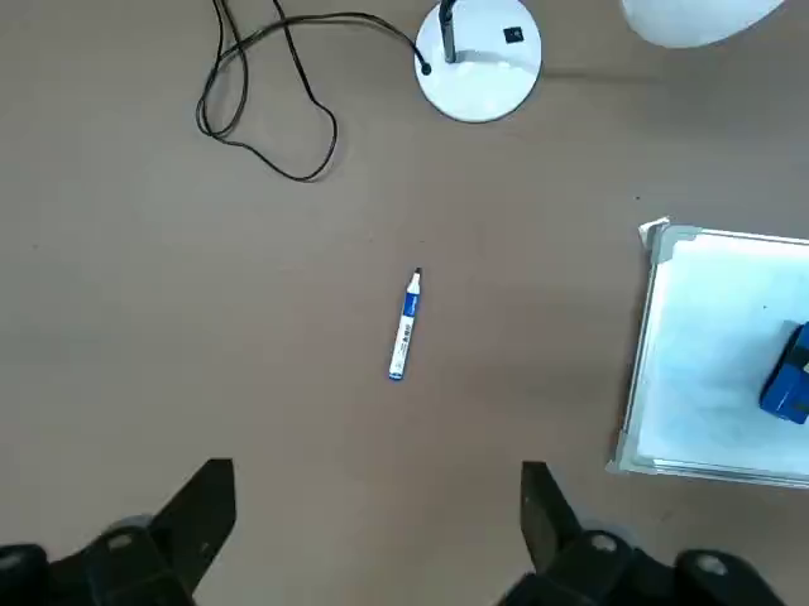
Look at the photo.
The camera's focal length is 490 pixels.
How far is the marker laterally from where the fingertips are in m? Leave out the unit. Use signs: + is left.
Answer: -0.007
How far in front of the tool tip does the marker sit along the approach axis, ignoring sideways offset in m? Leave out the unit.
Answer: 0.423
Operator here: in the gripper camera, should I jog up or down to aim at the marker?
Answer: up
